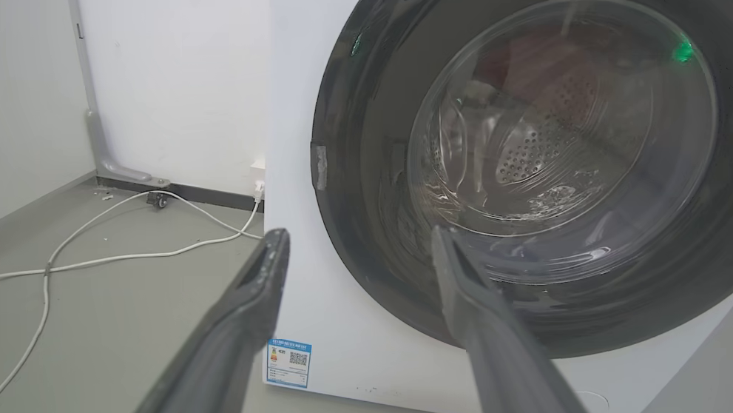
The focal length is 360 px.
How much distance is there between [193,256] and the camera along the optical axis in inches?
38.93

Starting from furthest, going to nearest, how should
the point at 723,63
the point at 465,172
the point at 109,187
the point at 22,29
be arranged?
the point at 109,187, the point at 22,29, the point at 465,172, the point at 723,63

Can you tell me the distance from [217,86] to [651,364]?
116.3 cm

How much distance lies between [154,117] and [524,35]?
1.11 m

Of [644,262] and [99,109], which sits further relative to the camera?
[99,109]

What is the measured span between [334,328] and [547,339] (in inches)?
11.81

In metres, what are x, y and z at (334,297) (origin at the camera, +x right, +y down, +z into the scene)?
(-0.045, 0.131, 0.525)

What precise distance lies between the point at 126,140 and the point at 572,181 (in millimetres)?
1257

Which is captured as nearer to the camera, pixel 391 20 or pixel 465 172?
pixel 391 20

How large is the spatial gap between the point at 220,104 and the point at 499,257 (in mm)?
928

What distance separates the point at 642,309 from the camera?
43.3cm

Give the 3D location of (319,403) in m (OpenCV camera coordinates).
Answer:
(-0.086, 0.358, 0.653)

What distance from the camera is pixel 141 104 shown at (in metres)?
1.09

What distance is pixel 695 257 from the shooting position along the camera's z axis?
399 mm

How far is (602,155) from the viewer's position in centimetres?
43.1

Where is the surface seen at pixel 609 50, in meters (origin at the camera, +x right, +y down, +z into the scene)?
(0.245, -0.157, 0.358)

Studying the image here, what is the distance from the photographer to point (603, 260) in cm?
44.6

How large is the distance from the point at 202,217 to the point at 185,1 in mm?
616

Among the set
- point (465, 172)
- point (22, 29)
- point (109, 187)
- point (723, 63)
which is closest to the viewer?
point (723, 63)

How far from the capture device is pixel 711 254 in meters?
0.39

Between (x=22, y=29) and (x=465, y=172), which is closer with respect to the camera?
(x=465, y=172)

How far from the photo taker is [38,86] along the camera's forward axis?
896mm

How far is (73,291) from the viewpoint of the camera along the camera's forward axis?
2.695 ft
